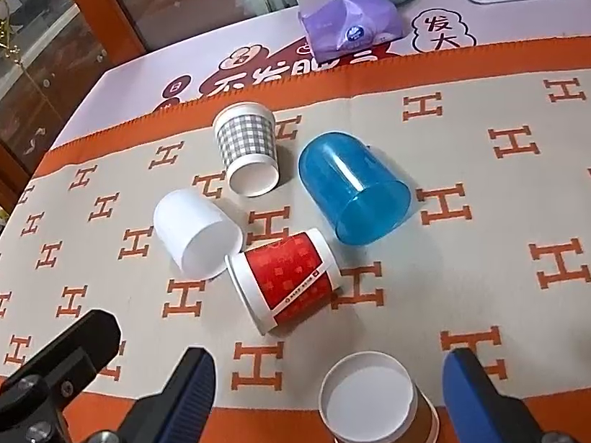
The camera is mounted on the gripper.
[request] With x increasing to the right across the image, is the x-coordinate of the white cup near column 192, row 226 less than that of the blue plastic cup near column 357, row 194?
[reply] yes
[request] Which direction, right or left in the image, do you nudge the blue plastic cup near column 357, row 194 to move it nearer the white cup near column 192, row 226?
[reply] left
